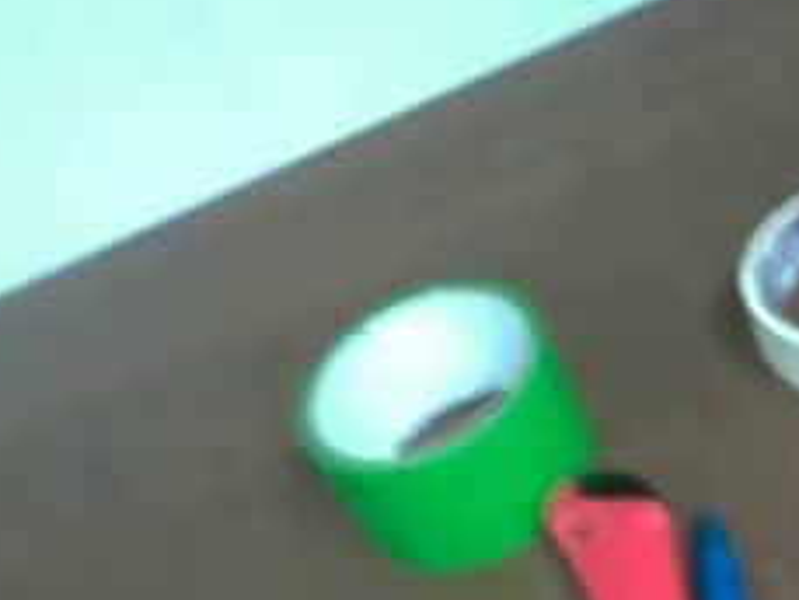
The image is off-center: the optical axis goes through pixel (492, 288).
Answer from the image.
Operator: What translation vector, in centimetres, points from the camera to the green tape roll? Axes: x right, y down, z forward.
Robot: (-0.9, 3.3, 42.3)
